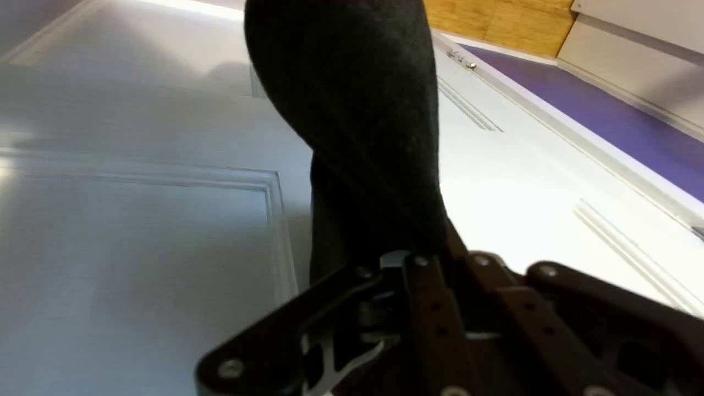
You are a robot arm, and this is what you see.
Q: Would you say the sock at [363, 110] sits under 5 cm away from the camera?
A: no
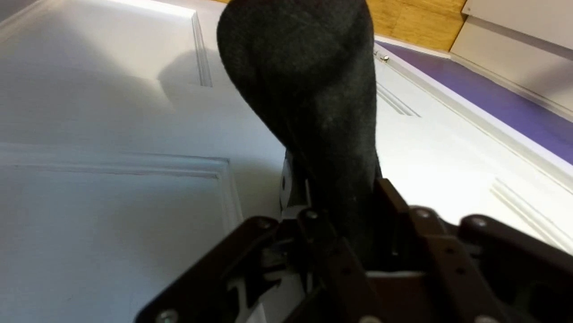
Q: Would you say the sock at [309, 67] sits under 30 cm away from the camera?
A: yes
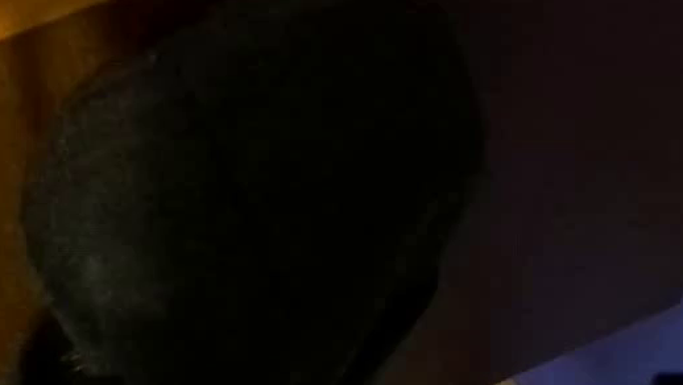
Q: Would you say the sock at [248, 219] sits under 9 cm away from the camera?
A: no
